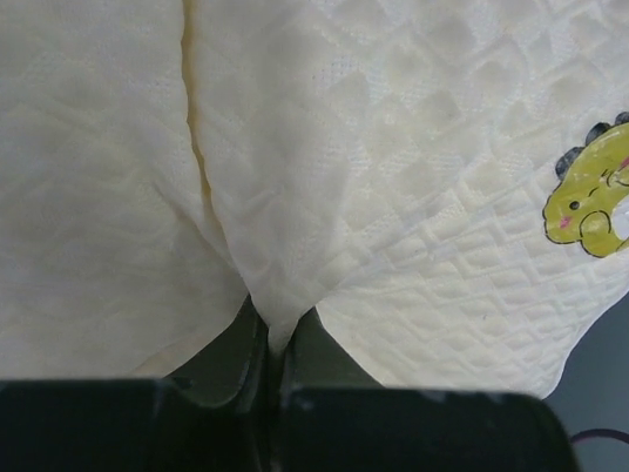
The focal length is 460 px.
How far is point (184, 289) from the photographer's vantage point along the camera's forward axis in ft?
0.462

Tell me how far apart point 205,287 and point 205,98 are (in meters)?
0.056

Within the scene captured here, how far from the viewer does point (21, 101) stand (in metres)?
0.113

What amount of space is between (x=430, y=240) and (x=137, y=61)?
0.333 ft

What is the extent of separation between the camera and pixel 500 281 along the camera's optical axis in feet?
0.572

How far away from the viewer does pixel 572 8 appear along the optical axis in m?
0.138

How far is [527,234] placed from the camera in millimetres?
169

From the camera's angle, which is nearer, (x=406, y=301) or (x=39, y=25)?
(x=39, y=25)

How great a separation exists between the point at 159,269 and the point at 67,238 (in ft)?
0.086

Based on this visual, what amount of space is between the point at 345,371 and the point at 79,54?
0.320 feet

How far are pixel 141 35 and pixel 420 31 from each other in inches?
2.83

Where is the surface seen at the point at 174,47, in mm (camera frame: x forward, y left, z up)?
(112, 34, 46)

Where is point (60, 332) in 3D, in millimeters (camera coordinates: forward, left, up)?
(138, 78, -30)

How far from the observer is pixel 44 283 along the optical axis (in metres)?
0.131

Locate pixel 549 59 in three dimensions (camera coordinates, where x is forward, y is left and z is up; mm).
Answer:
(141, -71, 54)

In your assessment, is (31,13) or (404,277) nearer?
(31,13)

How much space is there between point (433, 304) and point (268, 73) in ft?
0.335

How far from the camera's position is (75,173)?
0.120m

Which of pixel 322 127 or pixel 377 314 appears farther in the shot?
pixel 377 314

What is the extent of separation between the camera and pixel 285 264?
11.9cm

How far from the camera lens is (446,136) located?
139 millimetres
